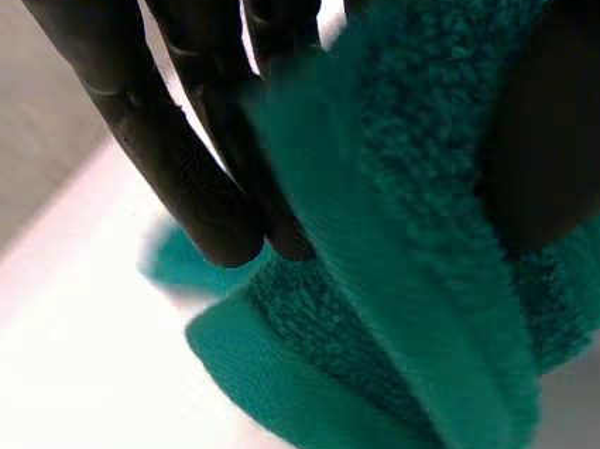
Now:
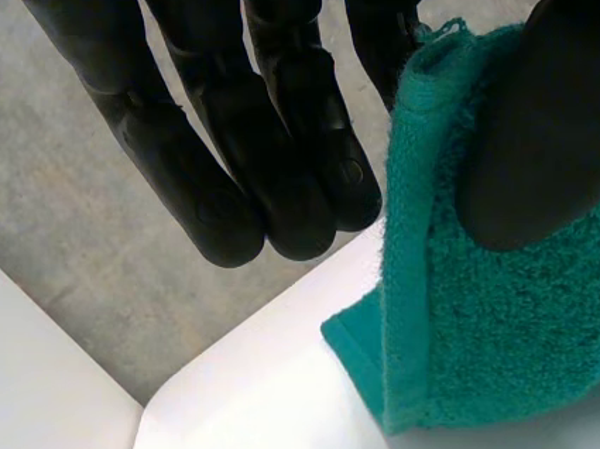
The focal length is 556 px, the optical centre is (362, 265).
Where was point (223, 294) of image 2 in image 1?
out of view
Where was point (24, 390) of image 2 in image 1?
out of view
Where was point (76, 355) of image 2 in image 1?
out of view
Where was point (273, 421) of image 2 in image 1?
[36, 364]
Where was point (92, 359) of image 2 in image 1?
out of view
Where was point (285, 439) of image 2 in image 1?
[47, 380]
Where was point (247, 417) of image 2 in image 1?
[16, 363]
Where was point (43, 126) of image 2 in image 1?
out of view
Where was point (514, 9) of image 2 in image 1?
out of view
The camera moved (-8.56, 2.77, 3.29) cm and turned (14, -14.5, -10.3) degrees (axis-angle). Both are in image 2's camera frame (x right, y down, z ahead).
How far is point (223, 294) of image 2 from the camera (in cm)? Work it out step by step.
Same point in image 1: out of view, so can't triangulate
Depth ≈ 59.7 cm
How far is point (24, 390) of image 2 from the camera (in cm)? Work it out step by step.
Same point in image 1: out of view, so can't triangulate
Depth ≈ 43.6 cm
